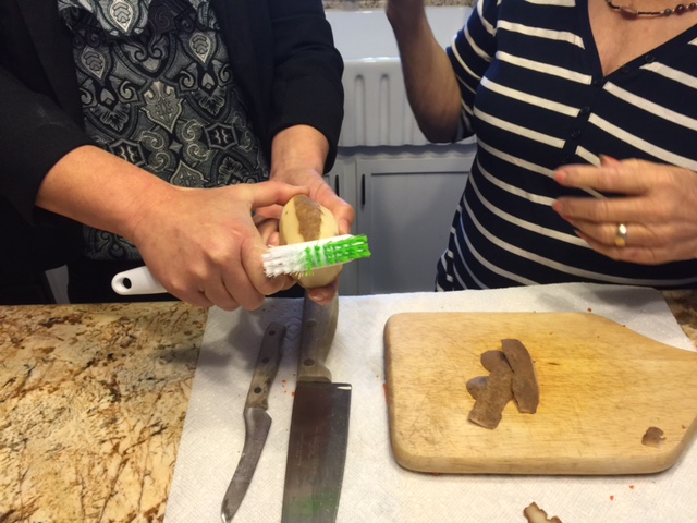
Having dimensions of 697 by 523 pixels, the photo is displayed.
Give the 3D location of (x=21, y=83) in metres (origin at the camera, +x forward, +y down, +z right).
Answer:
(0.77, -0.25, -0.45)

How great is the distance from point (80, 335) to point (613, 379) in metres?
0.79

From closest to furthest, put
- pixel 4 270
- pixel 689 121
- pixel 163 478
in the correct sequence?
pixel 163 478 < pixel 689 121 < pixel 4 270

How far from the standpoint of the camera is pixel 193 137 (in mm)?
957

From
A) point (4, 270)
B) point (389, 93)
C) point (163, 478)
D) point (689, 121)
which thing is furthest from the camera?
point (389, 93)

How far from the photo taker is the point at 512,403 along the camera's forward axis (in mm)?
743

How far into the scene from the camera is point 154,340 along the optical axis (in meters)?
0.87

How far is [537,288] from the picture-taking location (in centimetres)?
96

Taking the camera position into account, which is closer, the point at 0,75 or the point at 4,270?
the point at 0,75

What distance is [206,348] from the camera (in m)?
0.86

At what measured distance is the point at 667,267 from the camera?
0.95m

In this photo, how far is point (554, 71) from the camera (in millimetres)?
909

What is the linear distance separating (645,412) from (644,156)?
0.39 m

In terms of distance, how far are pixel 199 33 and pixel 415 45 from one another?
0.39 metres

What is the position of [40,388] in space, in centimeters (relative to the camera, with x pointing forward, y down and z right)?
(80, 18, -44)

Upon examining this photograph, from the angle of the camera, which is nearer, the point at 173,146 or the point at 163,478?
the point at 163,478

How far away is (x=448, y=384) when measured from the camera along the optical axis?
0.77 meters

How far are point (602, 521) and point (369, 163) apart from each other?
1173 mm

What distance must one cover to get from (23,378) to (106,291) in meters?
0.27

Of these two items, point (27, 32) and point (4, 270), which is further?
point (4, 270)

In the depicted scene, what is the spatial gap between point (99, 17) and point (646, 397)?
3.04ft

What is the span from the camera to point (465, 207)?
1143 mm

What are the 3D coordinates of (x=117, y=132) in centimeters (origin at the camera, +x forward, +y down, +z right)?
(92, -21, -38)
